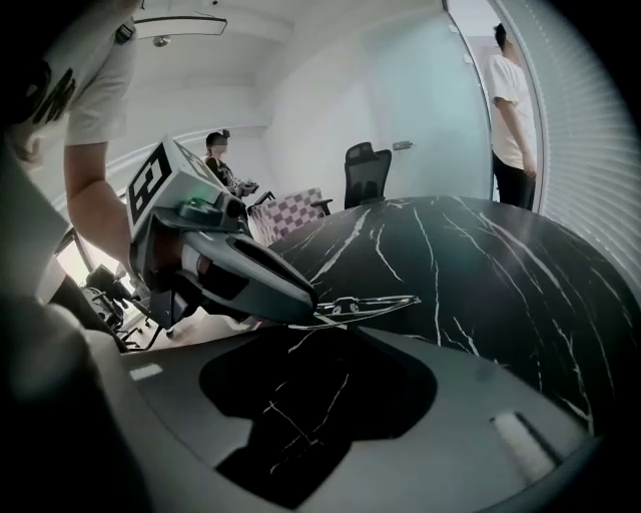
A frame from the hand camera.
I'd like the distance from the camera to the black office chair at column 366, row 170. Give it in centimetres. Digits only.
125.4
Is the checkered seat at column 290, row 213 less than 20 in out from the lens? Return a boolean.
false
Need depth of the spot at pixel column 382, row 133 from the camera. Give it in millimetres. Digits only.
1209
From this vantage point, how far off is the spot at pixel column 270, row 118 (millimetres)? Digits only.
1983
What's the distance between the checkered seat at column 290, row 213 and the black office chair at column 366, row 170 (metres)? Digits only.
0.792
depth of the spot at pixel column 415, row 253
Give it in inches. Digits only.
8.3
